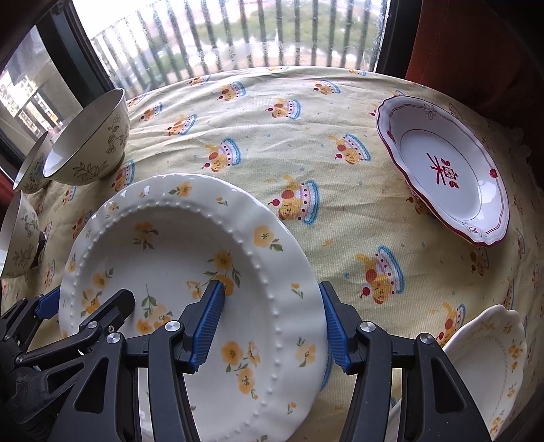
The distance from the camera to the surface at (272, 124) is 18.7 cm.
The camera is separated from the surface at (349, 197) by 15.3 cm.
The distance from the camera to the surface at (102, 277) is 12.4 cm.
The camera sees the surface at (153, 80) at a depth of 143.8 cm.
The distance from the camera to the surface at (342, 143) is 17.4 cm.
The surface at (102, 277) lies at a distance from the surface at (357, 222) of about 20.2 cm.
Between the surface at (357, 222) and the surface at (300, 268), the one more in the foreground is the surface at (300, 268).
